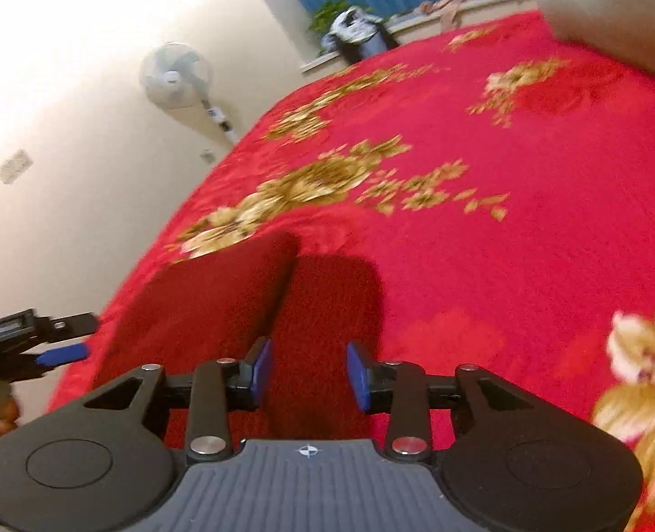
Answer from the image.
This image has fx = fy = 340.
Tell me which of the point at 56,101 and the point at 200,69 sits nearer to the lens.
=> That would be the point at 56,101.
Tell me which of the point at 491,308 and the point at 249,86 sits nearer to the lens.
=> That would be the point at 491,308.
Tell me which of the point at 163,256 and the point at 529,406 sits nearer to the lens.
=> That would be the point at 529,406.
